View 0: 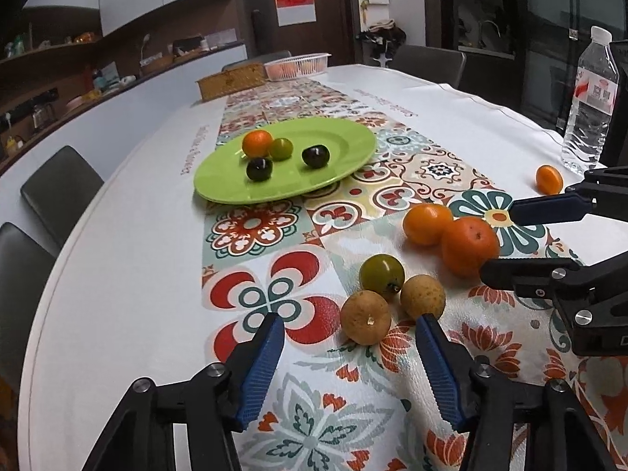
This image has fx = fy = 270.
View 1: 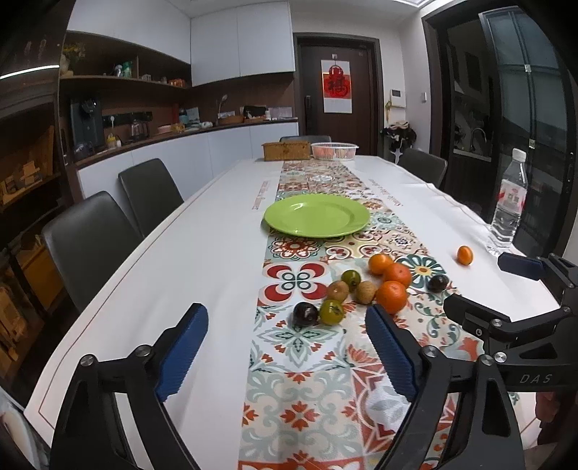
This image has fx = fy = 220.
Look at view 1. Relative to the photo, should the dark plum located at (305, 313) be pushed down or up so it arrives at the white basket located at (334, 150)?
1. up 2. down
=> 1.
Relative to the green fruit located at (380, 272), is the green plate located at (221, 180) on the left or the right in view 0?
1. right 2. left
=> 2.
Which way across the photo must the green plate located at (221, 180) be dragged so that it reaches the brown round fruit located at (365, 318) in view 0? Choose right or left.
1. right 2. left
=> 1.
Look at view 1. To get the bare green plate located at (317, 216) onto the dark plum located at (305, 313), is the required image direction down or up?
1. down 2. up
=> 1.
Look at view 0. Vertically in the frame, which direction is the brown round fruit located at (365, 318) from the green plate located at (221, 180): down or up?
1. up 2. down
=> 2.
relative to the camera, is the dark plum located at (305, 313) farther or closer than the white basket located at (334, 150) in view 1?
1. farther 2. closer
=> 2.
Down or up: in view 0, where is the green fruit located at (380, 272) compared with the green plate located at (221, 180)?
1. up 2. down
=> 2.
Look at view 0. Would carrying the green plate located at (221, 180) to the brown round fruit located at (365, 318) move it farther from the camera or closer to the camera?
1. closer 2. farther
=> 1.
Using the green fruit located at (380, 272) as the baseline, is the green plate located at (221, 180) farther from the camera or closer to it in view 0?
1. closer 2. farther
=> 2.
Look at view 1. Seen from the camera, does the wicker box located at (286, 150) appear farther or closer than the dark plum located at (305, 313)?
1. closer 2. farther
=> 2.
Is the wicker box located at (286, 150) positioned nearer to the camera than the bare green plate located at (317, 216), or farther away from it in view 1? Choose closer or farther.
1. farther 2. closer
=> 1.
